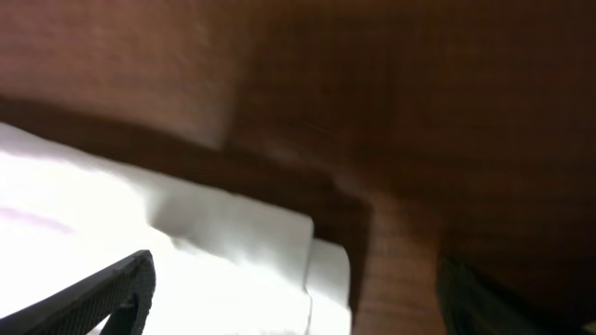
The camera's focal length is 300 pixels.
Of the spot at pixel column 25, row 256 and the spot at pixel column 93, row 46, which has the smaller depth? Answer: the spot at pixel column 93, row 46
Can you tell how far the spot at pixel column 312, row 60 is from the camera? Answer: 3.6 inches
I want to know how far the spot at pixel column 93, row 46 is from the spot at pixel column 25, row 256. Answer: 3.5 inches
What's the z-distance of the spot at pixel column 231, row 43 from the camera? Answer: 3.6 inches
What's the camera's distance to the spot at pixel column 278, row 70? Answer: 3.6 inches
What depth would a depth sensor at the camera report for the spot at pixel column 37, row 147? Answer: 4.0 inches
At what distance from the camera does the spot at pixel column 131, row 87 appear? Answer: 4.0 inches
Judging from the image, how far is the spot at pixel column 231, row 43 from the spot at pixel column 278, row 70? Answer: 0.7 inches
